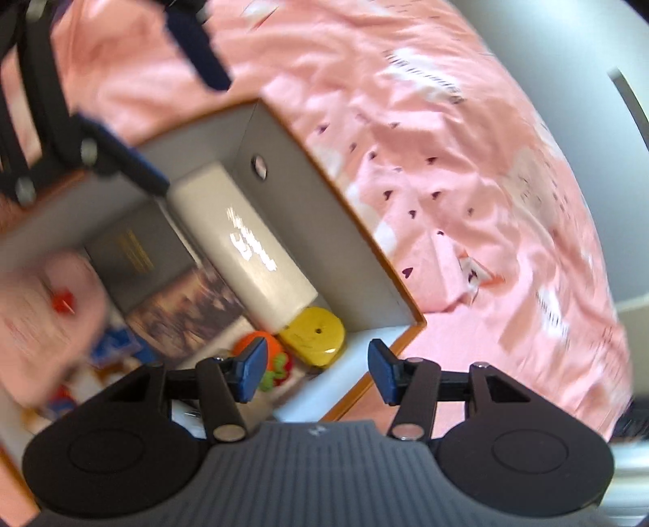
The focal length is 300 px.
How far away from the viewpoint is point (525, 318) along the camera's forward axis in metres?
0.414

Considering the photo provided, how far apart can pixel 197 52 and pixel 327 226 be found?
0.156 meters

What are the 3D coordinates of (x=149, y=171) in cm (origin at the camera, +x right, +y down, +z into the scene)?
(-7.2, -4.3, 11.0)

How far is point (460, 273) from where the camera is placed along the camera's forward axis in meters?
0.362

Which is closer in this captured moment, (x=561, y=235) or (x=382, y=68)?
(x=382, y=68)

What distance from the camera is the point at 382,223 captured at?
32.2cm

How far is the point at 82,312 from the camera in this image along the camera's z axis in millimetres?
170

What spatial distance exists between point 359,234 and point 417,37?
503 millimetres

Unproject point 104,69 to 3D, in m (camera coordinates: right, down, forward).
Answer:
(-0.257, -0.243, 0.232)

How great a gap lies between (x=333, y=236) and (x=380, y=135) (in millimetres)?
215

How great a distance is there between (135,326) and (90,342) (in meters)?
0.045

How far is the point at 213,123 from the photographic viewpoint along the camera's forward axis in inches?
7.69

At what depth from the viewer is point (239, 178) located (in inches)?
11.58

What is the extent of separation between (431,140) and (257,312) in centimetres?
32.9

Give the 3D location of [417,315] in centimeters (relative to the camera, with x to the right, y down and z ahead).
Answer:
(7.1, 3.1, 21.2)

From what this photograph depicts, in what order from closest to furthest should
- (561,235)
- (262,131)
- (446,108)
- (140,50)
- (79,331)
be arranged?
(79,331) → (262,131) → (140,50) → (446,108) → (561,235)

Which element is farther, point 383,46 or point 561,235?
point 561,235

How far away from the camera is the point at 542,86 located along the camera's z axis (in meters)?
1.054

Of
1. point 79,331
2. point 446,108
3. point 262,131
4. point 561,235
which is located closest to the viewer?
point 79,331

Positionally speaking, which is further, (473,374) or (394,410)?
(394,410)

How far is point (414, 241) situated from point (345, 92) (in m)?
0.225

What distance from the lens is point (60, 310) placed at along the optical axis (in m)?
0.162

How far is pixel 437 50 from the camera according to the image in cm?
42.9
